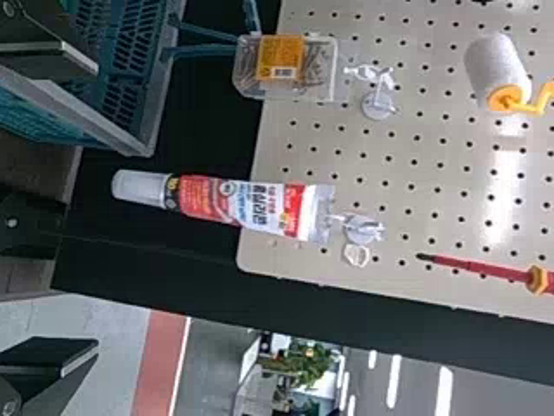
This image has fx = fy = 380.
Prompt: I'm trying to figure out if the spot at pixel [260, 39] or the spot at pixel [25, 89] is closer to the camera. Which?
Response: the spot at pixel [25, 89]

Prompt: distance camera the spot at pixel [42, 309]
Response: about 171.7 cm

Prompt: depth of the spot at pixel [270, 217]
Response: about 34.5 cm

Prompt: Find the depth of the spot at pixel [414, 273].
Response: about 41.8 cm

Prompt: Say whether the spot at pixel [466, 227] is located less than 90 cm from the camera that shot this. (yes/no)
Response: yes

